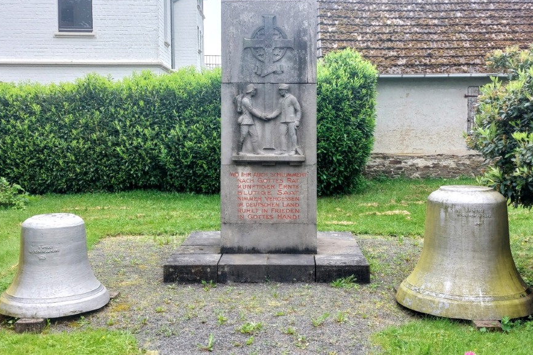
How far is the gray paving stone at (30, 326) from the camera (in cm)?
466.4
